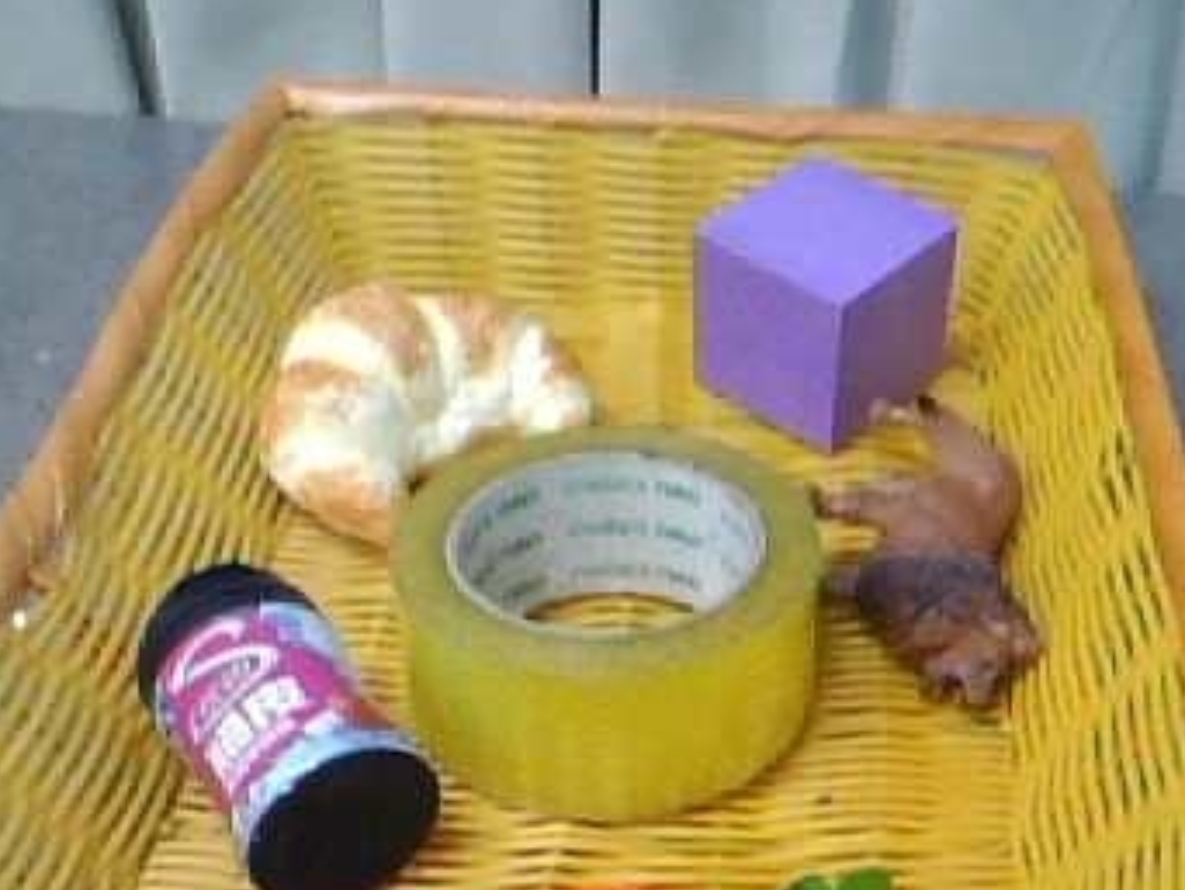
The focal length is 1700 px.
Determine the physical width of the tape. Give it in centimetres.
10.1 centimeters
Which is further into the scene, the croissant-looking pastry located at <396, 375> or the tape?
The croissant-looking pastry
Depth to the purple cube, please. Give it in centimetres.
50.9 centimeters
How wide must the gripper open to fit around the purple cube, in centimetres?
8.7 centimeters
